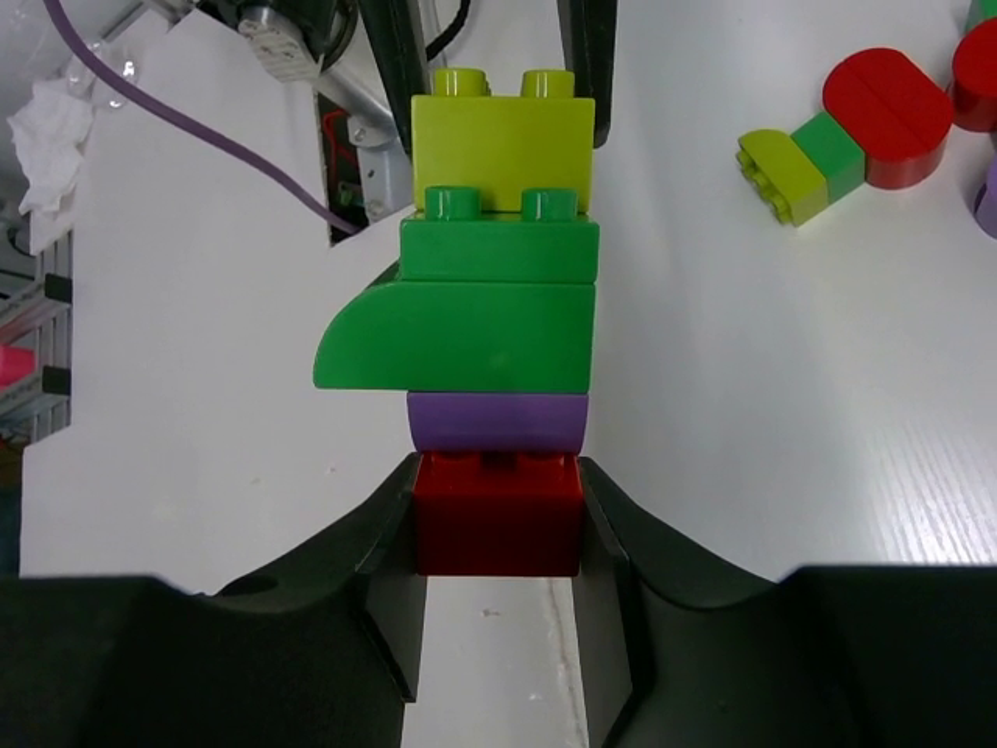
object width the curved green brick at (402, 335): 0.7 in
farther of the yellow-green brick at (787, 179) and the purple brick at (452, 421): the yellow-green brick
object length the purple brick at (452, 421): 1.2 in
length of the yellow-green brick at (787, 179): 2.1 in
